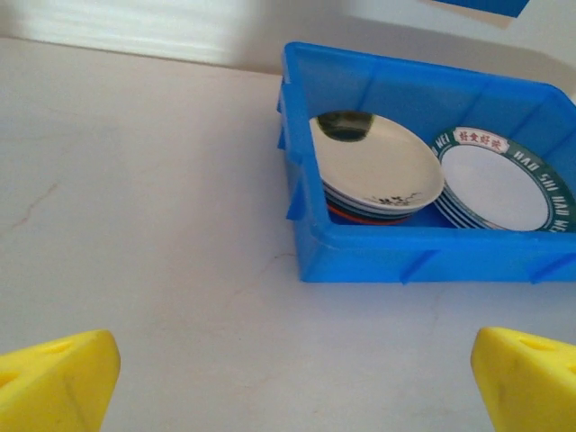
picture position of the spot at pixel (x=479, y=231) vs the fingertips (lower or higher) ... higher
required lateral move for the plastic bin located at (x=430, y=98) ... right
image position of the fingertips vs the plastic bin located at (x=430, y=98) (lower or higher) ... lower
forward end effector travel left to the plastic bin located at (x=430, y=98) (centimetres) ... 38
